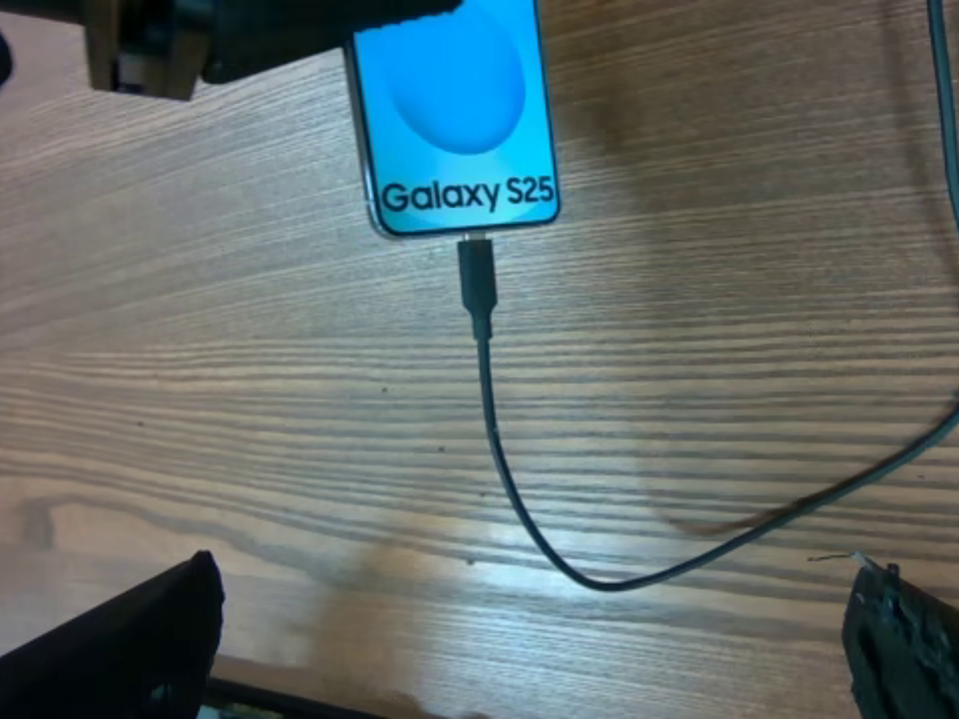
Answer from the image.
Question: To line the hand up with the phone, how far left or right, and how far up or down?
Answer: 2.8 centimetres left, 6.1 centimetres up

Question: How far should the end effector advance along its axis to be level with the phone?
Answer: about 14.9 centimetres

